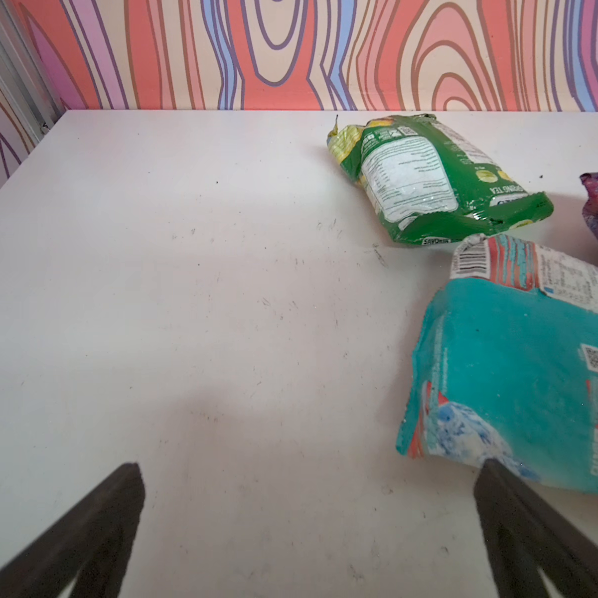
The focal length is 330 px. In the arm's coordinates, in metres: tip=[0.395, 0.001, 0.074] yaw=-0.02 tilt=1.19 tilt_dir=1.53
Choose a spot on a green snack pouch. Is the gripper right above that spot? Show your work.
Green snack pouch: pixel (441, 194)
Where the gripper would land: (297, 524)
Error right in the image: about 0.097 m
Error up in the image: about 0.172 m
Image right, in the arm's axes = (cos(yaw), sin(yaw)) = (cos(-0.02), sin(-0.02)) = (1.000, -0.020)
Image up, in the arm's axes = (-sin(yaw), cos(yaw)) = (0.020, 1.000)
Move = error right * image right + error up * image up = 0.097 * (1.000, -0.020) + 0.172 * (0.020, 1.000) = (0.100, 0.170) m
Target = tip + move = (0.395, 0.001) + (0.100, 0.170) = (0.495, 0.171) m
Distance to move = sqrt(0.100^2 + 0.170^2) = 0.197 m
Lined up (within 0.02 m)? 0.197 >= 0.02, so no
